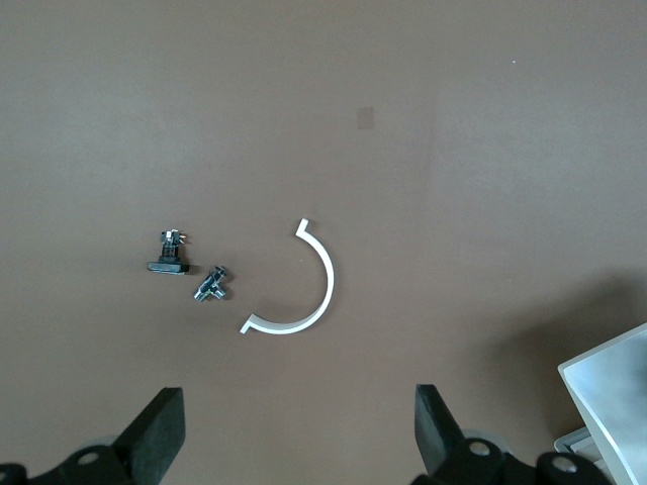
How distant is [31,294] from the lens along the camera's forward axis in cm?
61.4

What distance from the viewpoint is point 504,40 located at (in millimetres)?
527

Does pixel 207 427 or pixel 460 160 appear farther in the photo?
pixel 207 427

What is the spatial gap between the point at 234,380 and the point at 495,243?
448mm

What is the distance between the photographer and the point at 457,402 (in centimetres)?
59.8

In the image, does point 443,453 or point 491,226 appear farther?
point 491,226

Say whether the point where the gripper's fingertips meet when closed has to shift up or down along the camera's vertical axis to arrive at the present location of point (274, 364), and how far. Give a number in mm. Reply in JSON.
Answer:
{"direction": "down", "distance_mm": 120}

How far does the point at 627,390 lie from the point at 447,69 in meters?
0.455

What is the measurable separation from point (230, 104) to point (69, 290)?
38.5 centimetres

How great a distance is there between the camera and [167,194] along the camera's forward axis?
58.1cm

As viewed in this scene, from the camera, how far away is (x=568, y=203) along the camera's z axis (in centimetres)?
55.0

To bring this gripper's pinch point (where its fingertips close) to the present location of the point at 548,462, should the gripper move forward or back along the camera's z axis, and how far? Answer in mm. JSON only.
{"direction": "back", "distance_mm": 68}

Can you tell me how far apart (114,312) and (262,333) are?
23.6 cm

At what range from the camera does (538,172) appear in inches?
21.54

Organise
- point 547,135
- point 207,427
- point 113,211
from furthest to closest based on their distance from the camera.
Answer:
point 207,427 > point 113,211 > point 547,135

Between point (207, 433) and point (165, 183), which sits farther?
point (207, 433)

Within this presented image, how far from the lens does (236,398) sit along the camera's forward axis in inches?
24.31

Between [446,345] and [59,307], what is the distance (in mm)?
606

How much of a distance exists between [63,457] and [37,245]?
0.356m

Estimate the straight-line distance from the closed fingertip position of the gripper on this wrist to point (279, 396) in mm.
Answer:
485

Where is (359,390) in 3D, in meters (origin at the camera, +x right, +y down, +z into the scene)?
(0.051, 0.222, 0.604)

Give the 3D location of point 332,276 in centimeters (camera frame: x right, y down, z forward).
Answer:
(0.8, 4.3, 57.2)

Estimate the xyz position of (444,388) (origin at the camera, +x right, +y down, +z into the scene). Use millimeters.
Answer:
(180, 217, 596)

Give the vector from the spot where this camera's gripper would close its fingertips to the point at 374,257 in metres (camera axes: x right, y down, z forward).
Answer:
(0.080, -0.047, 0.411)

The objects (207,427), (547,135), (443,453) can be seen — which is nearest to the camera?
(443,453)

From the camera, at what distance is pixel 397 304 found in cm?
58.3

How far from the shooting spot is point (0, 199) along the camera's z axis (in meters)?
0.597
